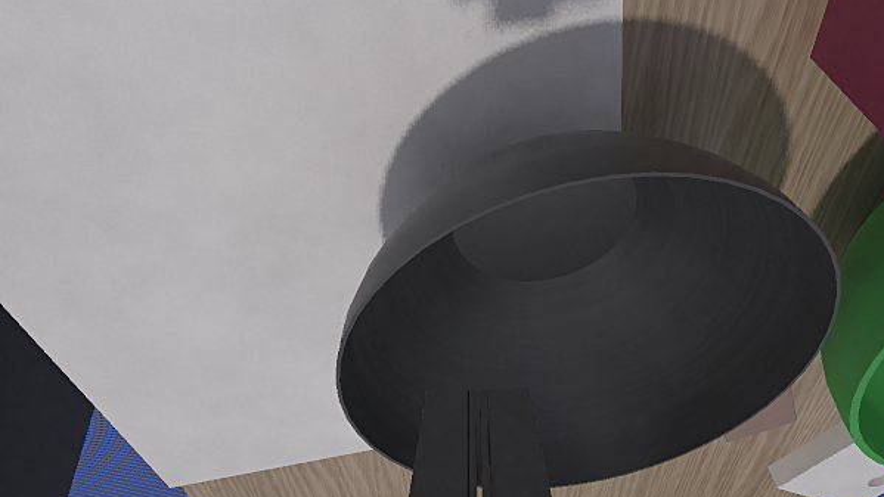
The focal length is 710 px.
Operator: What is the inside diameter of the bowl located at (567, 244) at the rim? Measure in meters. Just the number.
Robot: 0.170
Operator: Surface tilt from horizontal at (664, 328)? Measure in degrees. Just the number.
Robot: 54
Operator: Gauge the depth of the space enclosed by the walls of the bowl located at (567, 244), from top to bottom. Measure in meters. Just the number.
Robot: 0.076
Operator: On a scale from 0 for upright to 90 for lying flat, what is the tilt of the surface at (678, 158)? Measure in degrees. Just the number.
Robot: 11
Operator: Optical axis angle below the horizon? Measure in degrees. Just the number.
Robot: 44
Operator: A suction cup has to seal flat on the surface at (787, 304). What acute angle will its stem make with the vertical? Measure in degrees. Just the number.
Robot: 71
